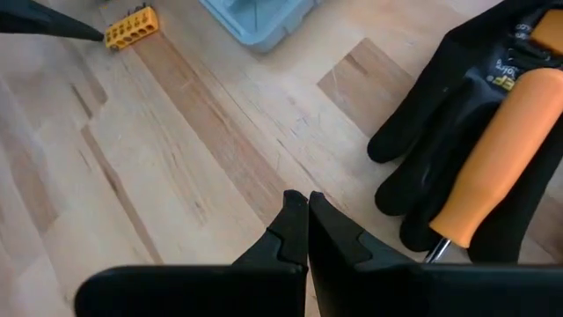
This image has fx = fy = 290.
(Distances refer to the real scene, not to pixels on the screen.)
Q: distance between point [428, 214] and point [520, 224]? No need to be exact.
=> 4 cm.
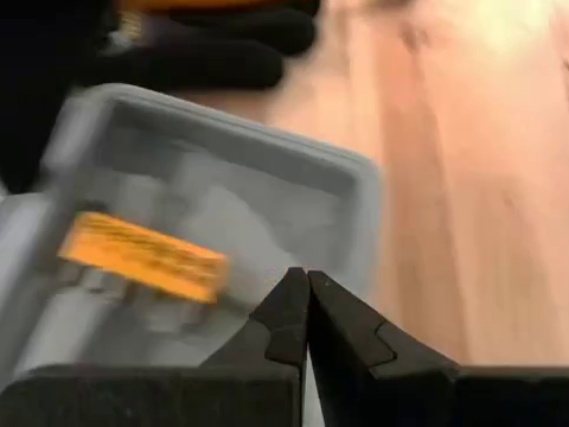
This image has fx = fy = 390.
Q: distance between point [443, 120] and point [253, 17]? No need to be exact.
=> 11 cm.
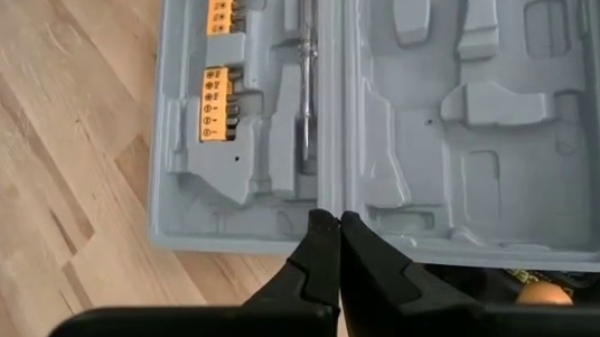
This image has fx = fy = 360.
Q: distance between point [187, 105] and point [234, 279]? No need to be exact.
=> 12 cm.
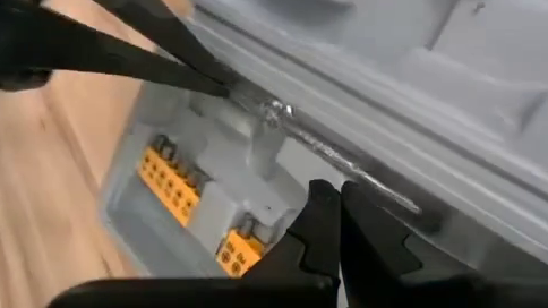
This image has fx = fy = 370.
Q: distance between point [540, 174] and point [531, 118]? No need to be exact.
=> 2 cm.
